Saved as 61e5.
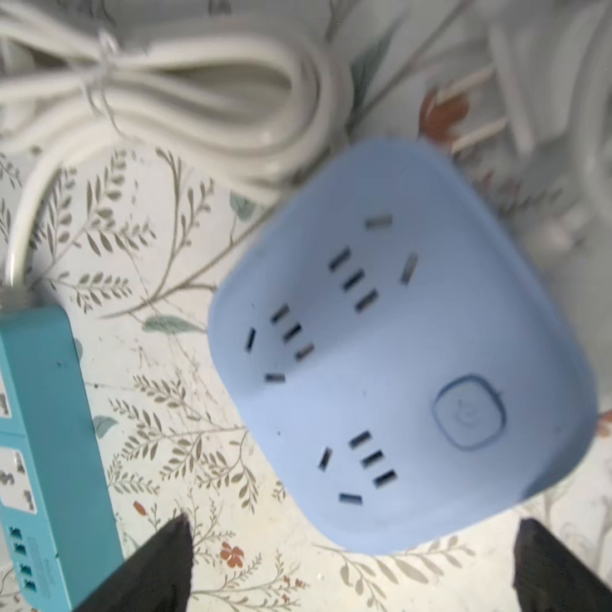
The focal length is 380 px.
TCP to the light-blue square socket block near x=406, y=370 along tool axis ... 0.02 m
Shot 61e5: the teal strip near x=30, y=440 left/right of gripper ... Left
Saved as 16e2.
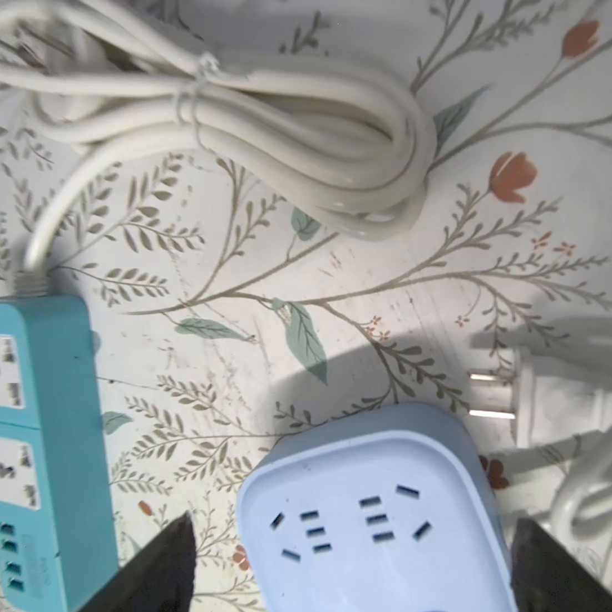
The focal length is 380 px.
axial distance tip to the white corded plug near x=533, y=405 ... 0.04 m
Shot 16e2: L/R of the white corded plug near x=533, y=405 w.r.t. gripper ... Right
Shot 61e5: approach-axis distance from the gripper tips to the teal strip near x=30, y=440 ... 0.08 m
